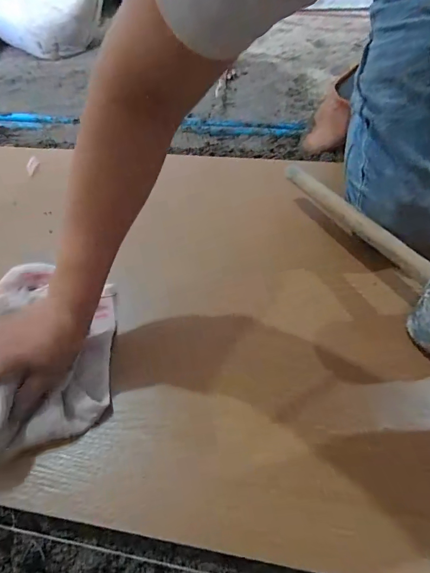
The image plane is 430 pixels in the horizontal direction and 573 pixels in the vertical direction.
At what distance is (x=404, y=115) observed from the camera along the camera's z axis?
17.21 inches

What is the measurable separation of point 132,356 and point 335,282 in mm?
288

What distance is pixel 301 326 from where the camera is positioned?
0.476m

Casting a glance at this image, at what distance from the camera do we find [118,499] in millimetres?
335

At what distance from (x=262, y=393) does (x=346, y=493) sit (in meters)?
0.111

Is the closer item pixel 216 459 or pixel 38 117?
pixel 216 459

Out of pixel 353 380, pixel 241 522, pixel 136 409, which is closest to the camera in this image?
pixel 241 522

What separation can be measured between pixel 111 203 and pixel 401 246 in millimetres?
355

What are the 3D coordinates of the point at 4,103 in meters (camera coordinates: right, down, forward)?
(-0.624, -0.536, 0.933)

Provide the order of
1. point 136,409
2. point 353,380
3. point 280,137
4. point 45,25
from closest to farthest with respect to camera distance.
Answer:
point 136,409
point 353,380
point 280,137
point 45,25

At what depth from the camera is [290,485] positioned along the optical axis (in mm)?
364

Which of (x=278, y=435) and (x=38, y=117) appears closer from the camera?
(x=278, y=435)

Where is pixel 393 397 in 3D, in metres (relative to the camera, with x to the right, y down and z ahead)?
(0.181, 0.117, 0.433)

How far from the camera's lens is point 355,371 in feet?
1.461

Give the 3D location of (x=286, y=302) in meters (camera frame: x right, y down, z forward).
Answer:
(0.084, 0.020, 0.500)

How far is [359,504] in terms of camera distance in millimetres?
361

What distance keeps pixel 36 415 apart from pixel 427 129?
51.4cm

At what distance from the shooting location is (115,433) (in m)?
0.368

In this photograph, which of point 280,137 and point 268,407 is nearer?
point 268,407

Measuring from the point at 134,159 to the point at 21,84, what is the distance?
1041mm

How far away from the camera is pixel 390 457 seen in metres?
0.395

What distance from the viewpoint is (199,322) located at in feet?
1.511

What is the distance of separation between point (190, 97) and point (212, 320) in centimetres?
26.5
